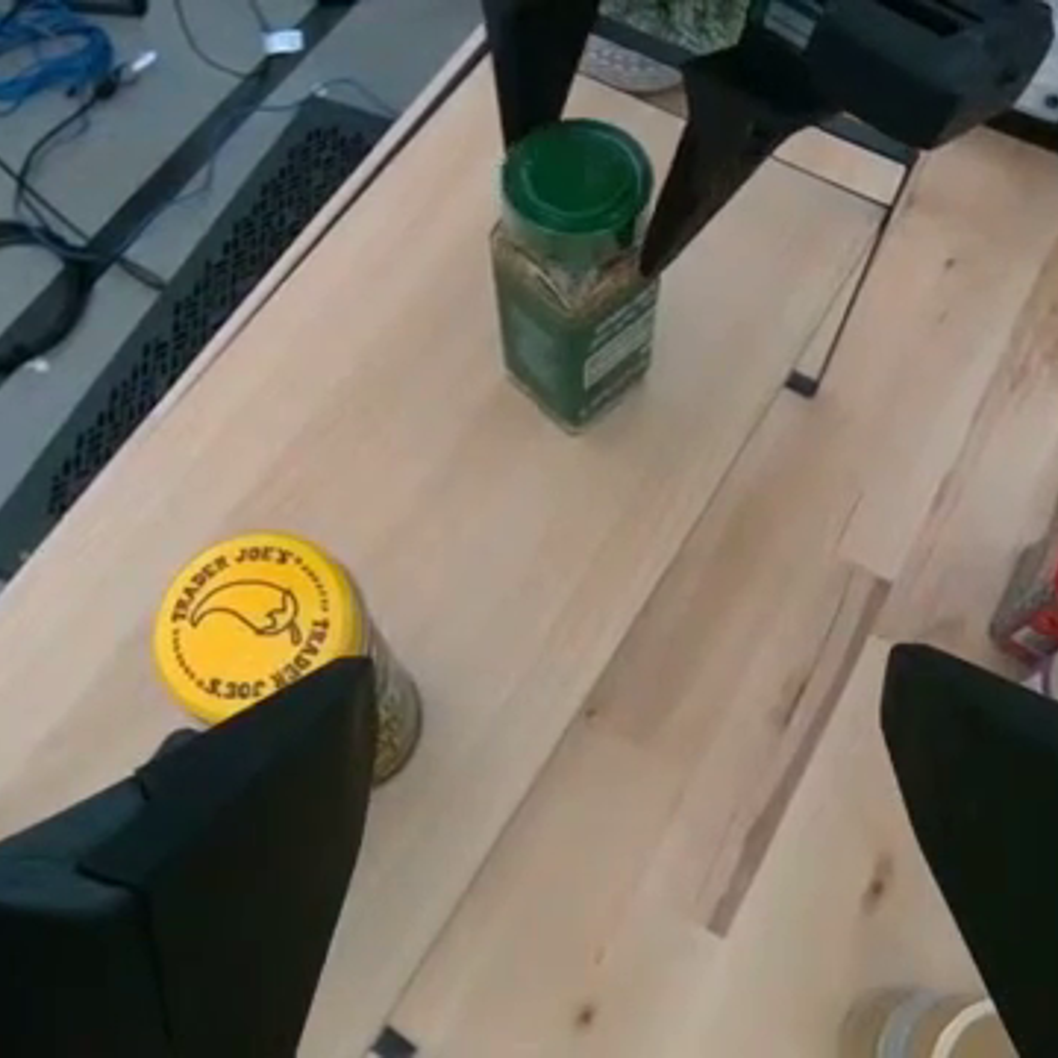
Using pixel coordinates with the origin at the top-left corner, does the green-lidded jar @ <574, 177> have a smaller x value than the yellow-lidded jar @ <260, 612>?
no
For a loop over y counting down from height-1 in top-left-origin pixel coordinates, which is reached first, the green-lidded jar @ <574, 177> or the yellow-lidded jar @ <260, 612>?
the yellow-lidded jar
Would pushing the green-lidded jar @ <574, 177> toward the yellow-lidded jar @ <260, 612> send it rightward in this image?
no
